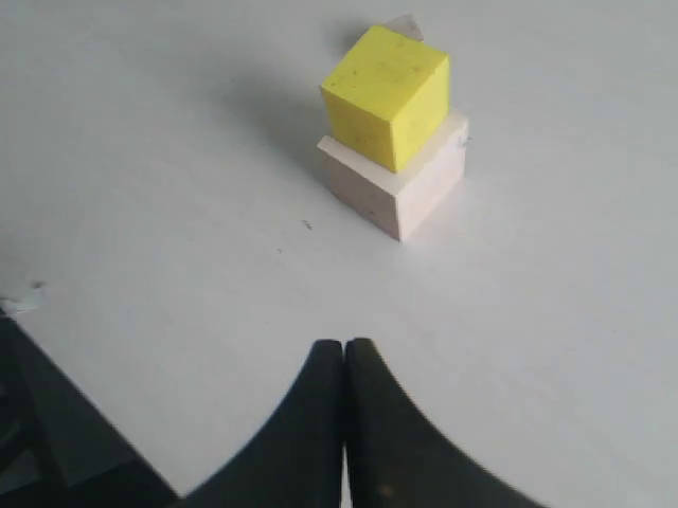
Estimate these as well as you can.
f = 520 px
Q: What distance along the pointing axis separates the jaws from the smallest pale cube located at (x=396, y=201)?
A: I'd say 10.0 inches.
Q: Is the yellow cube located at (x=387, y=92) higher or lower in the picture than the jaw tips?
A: In the picture, the yellow cube located at (x=387, y=92) appears higher than the jaw tips.
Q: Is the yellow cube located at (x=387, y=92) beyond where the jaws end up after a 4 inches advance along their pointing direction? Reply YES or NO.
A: YES
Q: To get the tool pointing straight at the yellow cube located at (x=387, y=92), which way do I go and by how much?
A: Move the gripper 1.3 inches to the right and 1.7 inches up.
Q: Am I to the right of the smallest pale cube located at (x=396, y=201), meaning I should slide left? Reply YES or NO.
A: NO
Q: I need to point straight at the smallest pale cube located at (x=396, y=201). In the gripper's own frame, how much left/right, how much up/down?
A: To line the gripper up with the smallest pale cube located at (x=396, y=201) in its own frame, it should move 1.7 inches to the right and 1.3 inches down.
